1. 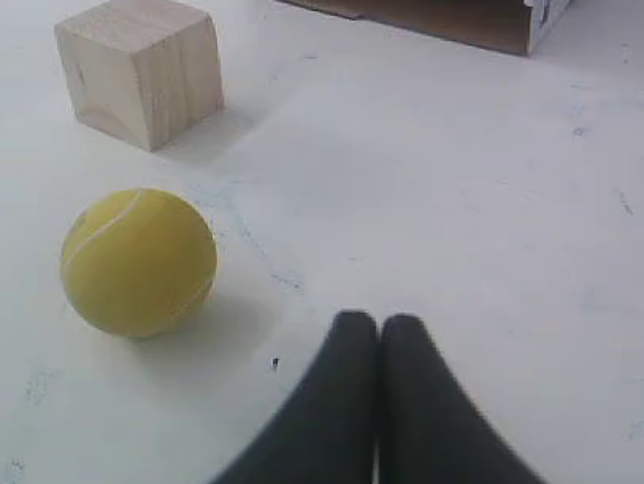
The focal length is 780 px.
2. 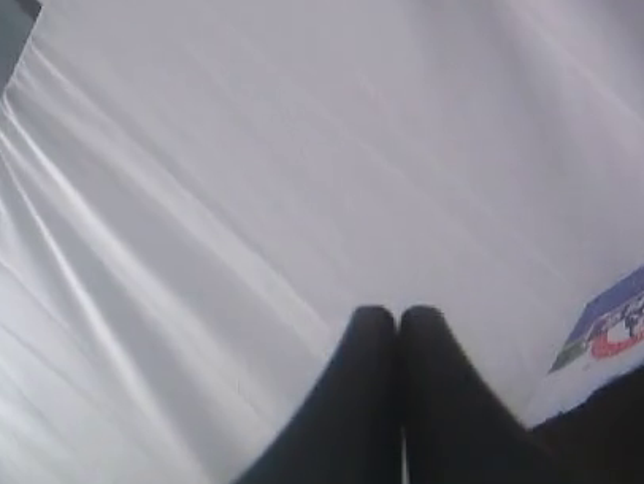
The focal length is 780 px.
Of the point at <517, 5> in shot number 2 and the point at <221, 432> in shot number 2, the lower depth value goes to the point at <517, 5> in shot number 2.
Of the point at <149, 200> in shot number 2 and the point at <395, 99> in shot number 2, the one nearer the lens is the point at <395, 99> in shot number 2.
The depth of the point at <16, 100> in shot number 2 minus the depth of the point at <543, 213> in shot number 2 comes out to 21.8 cm.
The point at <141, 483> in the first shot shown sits 29.7 cm from the camera.
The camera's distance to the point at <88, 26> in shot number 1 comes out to 43.3 cm.
